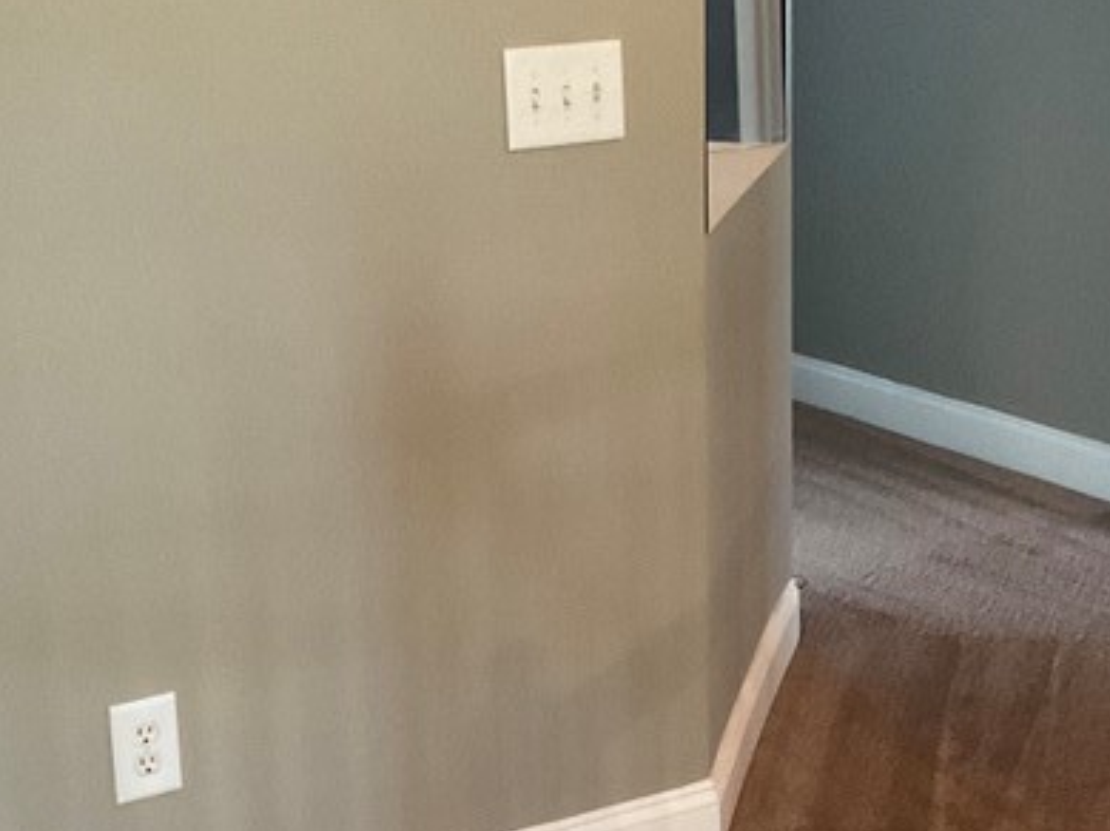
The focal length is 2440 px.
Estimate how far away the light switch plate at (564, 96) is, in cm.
312.9
